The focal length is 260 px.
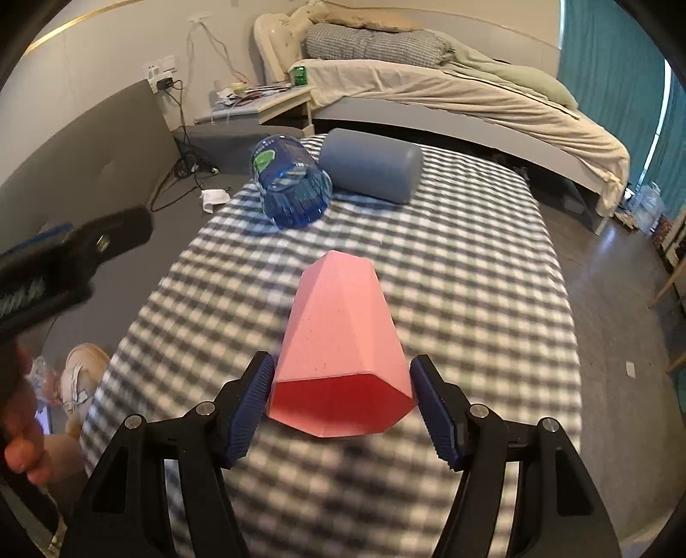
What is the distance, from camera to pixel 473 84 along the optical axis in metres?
0.85

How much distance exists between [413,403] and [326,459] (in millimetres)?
73

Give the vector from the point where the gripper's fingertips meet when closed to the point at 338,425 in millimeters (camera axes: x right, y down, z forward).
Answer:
(-3, 24, -22)

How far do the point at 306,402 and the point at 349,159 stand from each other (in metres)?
0.23

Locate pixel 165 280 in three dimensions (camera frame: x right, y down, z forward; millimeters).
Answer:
(-176, -8, 221)

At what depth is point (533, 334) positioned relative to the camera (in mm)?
172

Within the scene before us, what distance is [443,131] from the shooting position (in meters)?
1.07

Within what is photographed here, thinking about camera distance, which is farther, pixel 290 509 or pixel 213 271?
pixel 213 271

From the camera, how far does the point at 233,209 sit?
0.28 meters

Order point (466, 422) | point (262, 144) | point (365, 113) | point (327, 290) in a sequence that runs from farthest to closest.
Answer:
point (365, 113) → point (262, 144) → point (327, 290) → point (466, 422)

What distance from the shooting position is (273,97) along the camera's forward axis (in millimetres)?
888

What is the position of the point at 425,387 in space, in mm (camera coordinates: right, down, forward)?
(31, 37, 90)

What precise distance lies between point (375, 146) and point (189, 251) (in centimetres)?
22.0

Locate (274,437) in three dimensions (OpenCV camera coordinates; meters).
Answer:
(-0.042, 0.091, 0.140)

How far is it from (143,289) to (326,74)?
4.322 feet

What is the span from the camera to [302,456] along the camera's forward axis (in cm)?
13.3

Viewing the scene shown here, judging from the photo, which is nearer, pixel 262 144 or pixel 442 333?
pixel 442 333

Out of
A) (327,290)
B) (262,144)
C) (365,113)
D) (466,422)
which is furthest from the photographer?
(365,113)

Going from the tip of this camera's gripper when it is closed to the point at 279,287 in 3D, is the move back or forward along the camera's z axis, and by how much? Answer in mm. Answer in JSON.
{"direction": "forward", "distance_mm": 81}

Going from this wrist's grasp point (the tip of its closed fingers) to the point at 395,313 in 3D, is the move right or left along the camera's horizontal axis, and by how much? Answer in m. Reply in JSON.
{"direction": "right", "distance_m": 0.038}

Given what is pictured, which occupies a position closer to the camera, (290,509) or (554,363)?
(290,509)

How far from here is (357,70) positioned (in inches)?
39.61

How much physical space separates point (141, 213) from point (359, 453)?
0.17 metres

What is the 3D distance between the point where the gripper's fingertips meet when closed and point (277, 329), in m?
0.08

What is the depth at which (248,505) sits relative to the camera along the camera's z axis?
0.11 meters

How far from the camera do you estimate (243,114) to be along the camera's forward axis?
0.82 meters

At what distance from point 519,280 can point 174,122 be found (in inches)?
48.82
